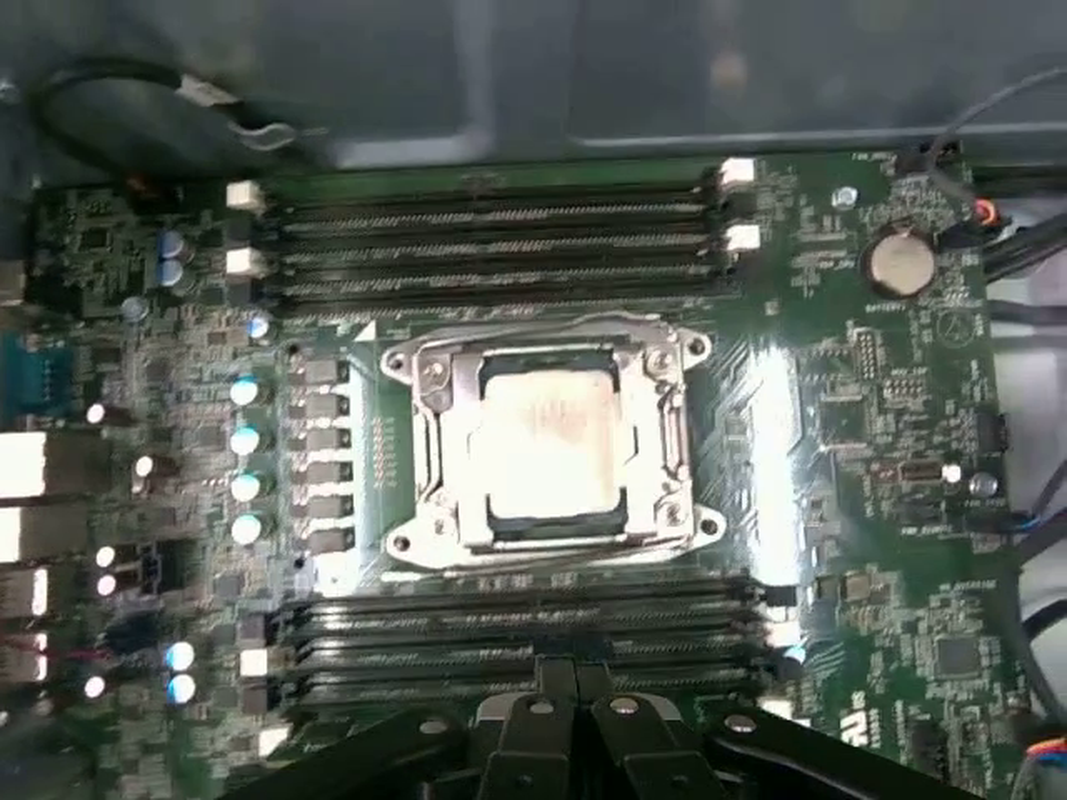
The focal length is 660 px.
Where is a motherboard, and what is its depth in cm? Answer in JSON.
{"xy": [360, 442], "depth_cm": 20.7}
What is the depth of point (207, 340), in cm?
20.9
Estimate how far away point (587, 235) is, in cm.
21.1
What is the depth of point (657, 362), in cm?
20.4
